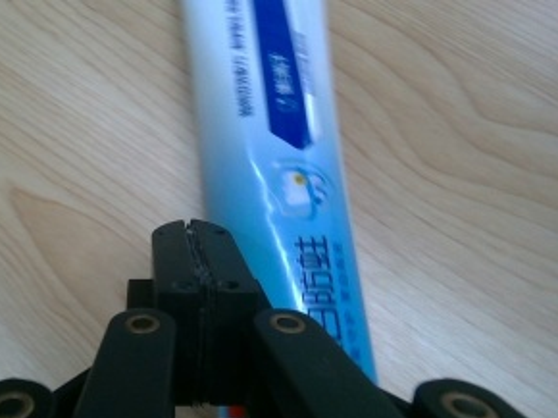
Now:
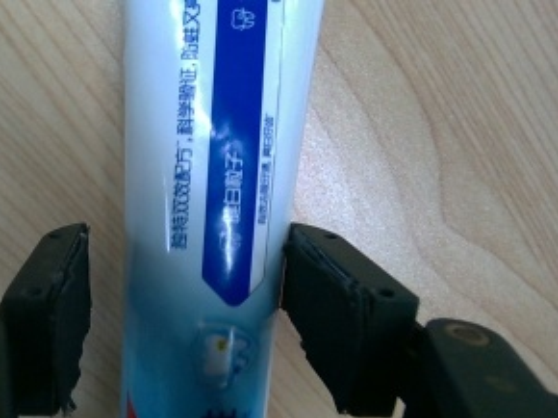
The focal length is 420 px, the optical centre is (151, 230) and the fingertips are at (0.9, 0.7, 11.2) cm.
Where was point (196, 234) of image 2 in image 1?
[260, 103]
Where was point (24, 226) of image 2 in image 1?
[116, 190]
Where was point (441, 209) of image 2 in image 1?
[477, 109]
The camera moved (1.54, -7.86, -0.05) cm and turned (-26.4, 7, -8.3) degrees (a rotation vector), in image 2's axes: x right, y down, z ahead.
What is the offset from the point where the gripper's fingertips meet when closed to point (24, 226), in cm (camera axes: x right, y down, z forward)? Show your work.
Same point in image 1: (116, 190)
Lens distortion: small
Corrected for the turn = (116, 190) rotated by (26.4, -7, 8.3) degrees = (75, -44)
Shift in y = -44 − 226 = -270 px
Pixels from centre = -44 − 230 = -274 px
Depth = (focal length × move down − pixels from centre × move ahead) / shift = (420 × (-7.86) − (-274) × (-0.05)) / (-270) = (-3301.2 − 13.7) / (-270) = -3314.9 / (-270) = 12.3 cm
Right of the camera = (x − centre x) × depth / focal length = (24 − 151) × 12.3 / 420 = -3.7 cm
Down from the camera = (y − centre y) × depth / focal length = (226 − 230) × 12.3 / 420 = -0.1 cm
Offset = (right, down, depth) − fingertips = (-3.7, -0.1, 12.3) − (0.9, 0.7, 11.2) = (-4.6, -0.8, 1.1) cm
Would the fingertips close on that exact spot? maybe
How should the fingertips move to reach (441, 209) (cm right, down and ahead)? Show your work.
Same point in image 1: (477, 109)
Lens distortion: small
Corrected for the turn = (477, 109) rotated by (26.4, -7, 8.3) degrees = (497, -66)
Shift in y = -66 − 209 = -275 px
Pixels from centre = -66 − 230 = -296 px
Depth = (focal length × move down − pixels from centre × move ahead) / shift = (420 × (-7.86) − (-296) × (-0.05)) / (-275) = (-3301.2 − 14.8) / (-275) = -3316 / (-275) = 12.1 cm
Right of the camera = (x − centre x) × depth / focal length = (441 − 151) × 12.1 / 420 = 8.4 cm
Down from the camera = (y − centre y) × depth / focal length = (209 − 230) × 12.1 / 420 = -0.6 cm
Offset = (right, down, depth) − fingertips = (8.4, -0.6, 12.1) − (0.9, 0.7, 11.2) = (7.5, -1.3, 0.9) cm
Would the fingertips close on that exact spot? no
